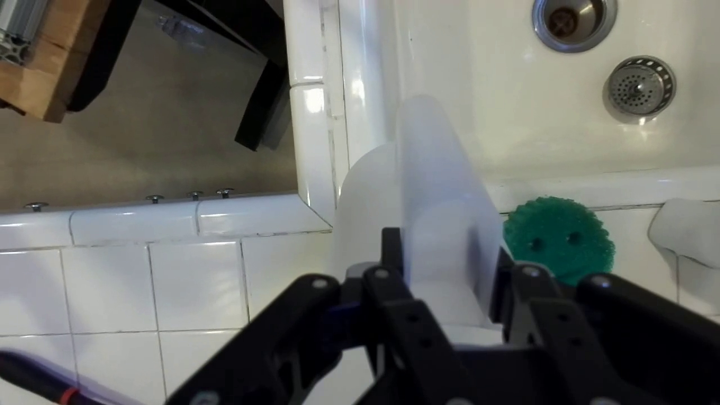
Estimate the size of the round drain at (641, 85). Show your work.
Physical span ≈ 7.8 cm
Endpoints: (641, 56), (641, 116)
Apparent span = 116 − 56 = 60 px
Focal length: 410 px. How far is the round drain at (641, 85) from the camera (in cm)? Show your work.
Depth = focal length × physical span / apparent span = 410 × 7.8 / 60 = 53.3 cm
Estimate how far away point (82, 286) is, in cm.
48.2
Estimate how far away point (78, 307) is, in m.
0.485
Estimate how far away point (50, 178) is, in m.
1.512
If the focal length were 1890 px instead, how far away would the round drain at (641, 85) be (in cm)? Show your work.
Depth = focal length × physical span / apparent span = 1890 × 7.8 / 60 = 245.7 cm
